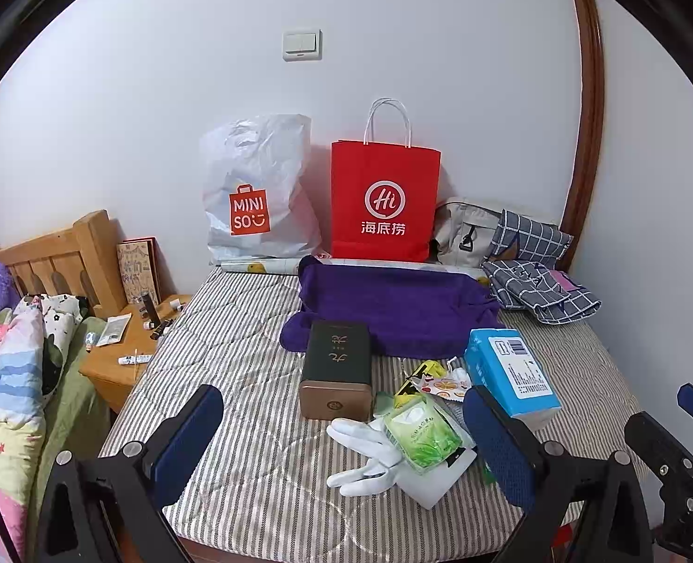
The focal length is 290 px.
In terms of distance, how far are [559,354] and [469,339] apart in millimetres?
228

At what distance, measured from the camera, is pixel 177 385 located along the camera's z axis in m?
0.335

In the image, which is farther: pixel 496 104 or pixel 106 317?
pixel 106 317

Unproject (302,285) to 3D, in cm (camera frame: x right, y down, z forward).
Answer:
(-8.4, 0.8, 54.0)

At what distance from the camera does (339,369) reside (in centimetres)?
31.1

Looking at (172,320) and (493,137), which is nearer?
(493,137)

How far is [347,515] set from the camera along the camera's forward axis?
0.708ft

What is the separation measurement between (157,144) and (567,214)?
3.958 ft

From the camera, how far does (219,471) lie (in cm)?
24.3

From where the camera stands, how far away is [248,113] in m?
0.582

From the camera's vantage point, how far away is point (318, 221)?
70.9cm

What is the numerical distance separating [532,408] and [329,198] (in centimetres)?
61.5

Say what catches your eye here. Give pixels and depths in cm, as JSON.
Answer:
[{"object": "white glove", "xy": [367, 452], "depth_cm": 27.0}]

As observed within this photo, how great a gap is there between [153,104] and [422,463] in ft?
3.099

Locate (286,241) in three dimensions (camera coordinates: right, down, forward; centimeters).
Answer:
(-12.4, -8.5, 58.9)

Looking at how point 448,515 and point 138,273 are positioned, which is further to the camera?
point 138,273

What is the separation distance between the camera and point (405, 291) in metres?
0.561

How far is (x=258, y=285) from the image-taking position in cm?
56.8
